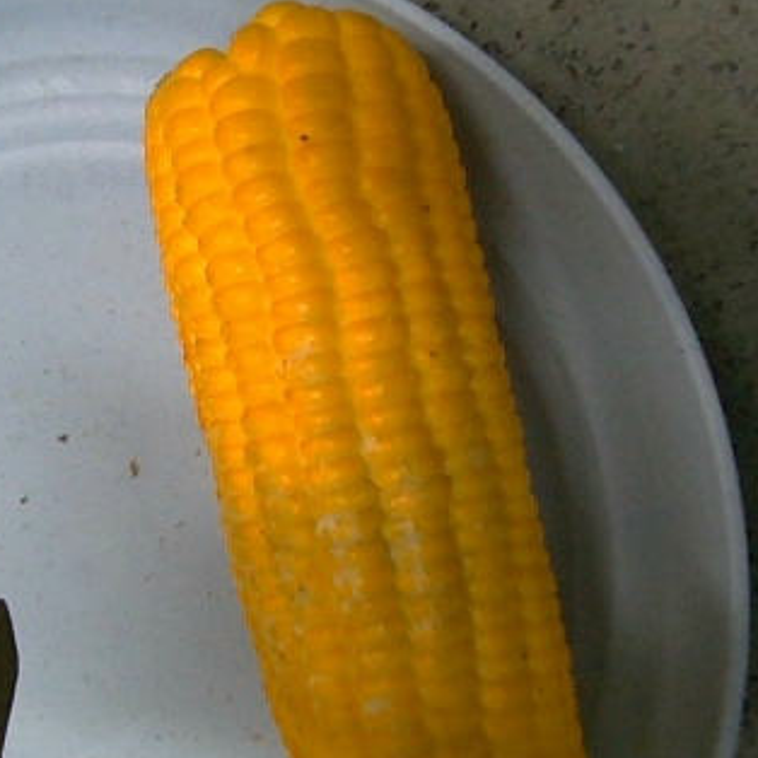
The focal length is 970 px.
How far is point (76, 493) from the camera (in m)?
0.174
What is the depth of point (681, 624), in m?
0.147
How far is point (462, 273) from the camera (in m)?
0.133
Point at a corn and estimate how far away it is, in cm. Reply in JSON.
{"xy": [327, 283], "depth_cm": 12.6}
